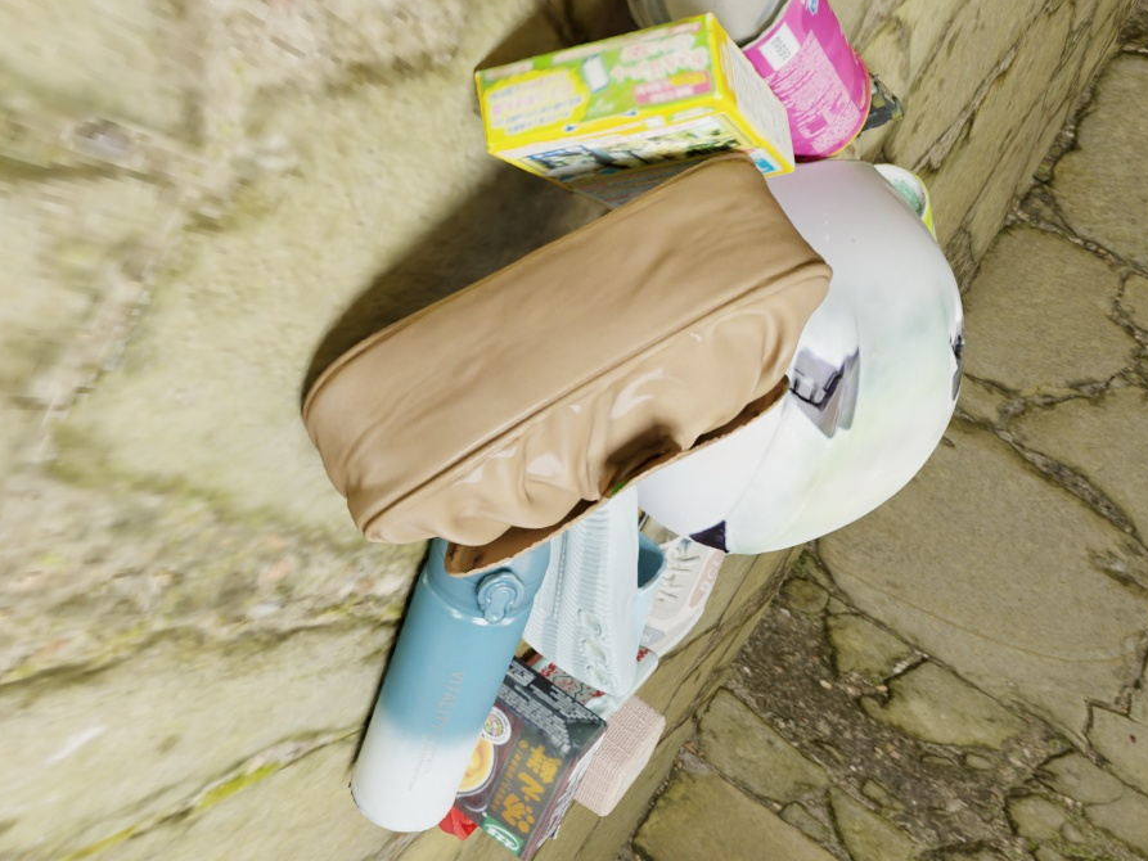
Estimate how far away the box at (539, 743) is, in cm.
90.8
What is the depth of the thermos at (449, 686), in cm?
65.3
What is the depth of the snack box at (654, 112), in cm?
46.0
